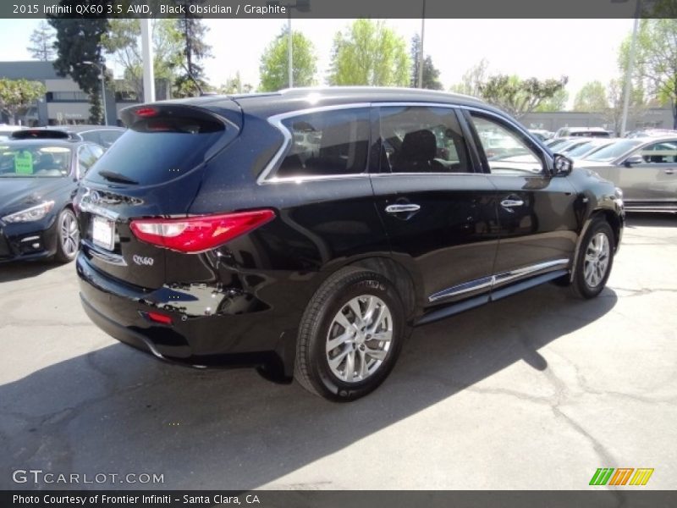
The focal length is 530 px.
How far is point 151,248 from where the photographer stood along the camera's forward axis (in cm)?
271

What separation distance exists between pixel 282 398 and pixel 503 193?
7.23 feet

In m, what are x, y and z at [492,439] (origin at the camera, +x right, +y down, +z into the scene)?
(0.85, 1.02, 2.91)

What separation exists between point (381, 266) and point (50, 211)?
465cm

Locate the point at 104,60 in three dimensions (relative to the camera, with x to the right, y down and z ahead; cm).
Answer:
(-2614, -2160, 5928)

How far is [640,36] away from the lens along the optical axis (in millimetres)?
35781

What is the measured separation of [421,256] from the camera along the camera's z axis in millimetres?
3447

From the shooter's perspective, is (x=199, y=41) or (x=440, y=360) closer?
(x=440, y=360)

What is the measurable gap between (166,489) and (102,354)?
175 centimetres

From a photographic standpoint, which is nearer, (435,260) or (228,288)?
(228,288)

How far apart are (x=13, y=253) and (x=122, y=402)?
3.52 meters

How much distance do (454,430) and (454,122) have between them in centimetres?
213

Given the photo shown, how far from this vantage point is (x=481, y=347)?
13.5 feet

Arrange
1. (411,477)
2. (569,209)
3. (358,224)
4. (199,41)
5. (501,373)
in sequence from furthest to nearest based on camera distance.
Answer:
(199,41)
(569,209)
(501,373)
(358,224)
(411,477)

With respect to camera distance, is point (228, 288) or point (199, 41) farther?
point (199, 41)

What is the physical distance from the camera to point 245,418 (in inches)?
123

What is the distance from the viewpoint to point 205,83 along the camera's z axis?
55719 mm

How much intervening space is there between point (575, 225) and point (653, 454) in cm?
239

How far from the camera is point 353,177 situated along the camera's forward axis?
314cm

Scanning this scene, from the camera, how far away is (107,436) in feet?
9.55

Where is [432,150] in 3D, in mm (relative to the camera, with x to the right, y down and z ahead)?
(651, -721, 3693)

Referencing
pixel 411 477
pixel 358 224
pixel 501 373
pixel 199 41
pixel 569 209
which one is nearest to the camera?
pixel 411 477

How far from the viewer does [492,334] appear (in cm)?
439
